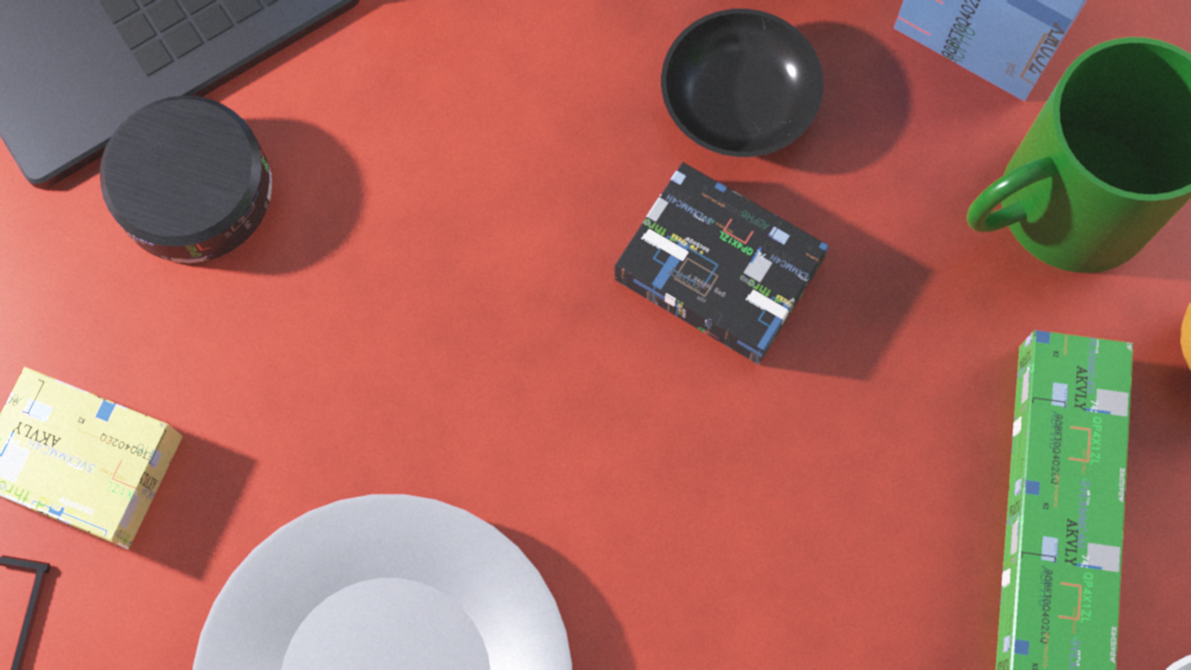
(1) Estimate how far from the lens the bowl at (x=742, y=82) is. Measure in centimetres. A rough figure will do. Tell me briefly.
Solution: I'd say 87 centimetres.
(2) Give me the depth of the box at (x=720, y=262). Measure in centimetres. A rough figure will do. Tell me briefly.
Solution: Looks like 82 centimetres.
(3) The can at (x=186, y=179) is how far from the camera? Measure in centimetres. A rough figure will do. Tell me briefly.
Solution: Depth: 83 centimetres.
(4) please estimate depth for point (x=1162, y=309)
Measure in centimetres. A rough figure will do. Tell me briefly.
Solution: 84 centimetres from the camera.
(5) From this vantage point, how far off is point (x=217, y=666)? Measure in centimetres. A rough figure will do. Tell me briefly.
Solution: It's 78 centimetres away.
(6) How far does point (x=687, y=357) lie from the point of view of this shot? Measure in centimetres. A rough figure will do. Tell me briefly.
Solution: Estimated at 83 centimetres.
